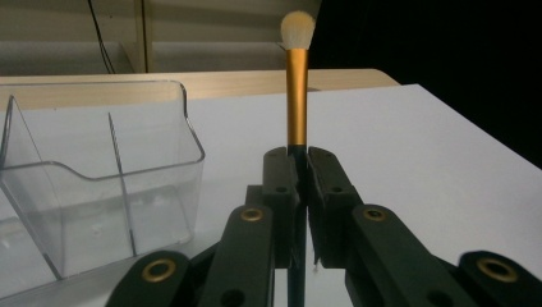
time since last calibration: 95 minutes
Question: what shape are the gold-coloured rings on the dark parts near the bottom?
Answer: round

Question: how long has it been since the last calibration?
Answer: 95 minutes

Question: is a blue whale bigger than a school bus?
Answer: yes, a full-grown blue whale is much longer and heavier than a school bus.

Question: So how far away from us is the surface at <61, 15> in this picture, in centimetres? Roughly is fine. Use a full sentence.
Answer: The surface at <61, 15> has a depth from the camera of 108 cm.

Question: What distance separates the brush located at <297, 96> from the camera, in centimetres? Roughly is fine. Use a full sentence.
Answer: The estimated depth of the brush located at <297, 96> from the camera is 9 cm.

Question: The surface at <78, 104> to the surface at <189, 212>, how far, in centimetres? Roughly is fine. Use a full sentence.
Answer: The direct distance between the surface at <78, 104> and the surface at <189, 212> works out to 9 cm.

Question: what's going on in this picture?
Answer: a dark gripper is holding a brush with pale bristles upright over a white surface, with a clear plastic container on the left.

